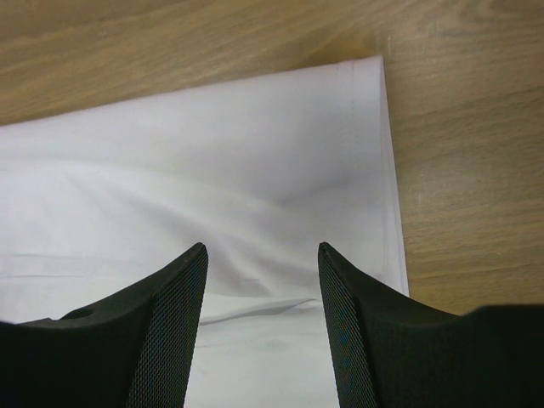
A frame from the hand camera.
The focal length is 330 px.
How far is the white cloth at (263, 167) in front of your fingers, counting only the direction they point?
5.2 centimetres.

